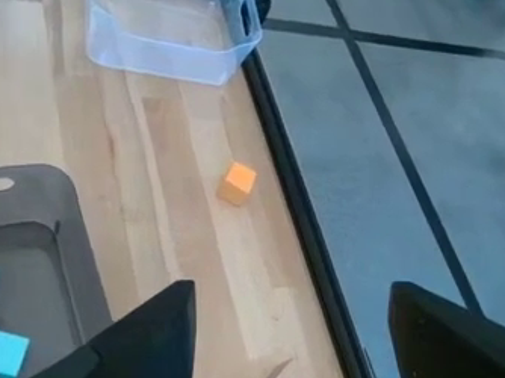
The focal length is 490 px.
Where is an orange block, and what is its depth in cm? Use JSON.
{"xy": [235, 189], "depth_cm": 53.2}
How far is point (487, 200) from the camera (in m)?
2.189
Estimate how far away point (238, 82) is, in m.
0.639
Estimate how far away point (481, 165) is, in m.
2.288
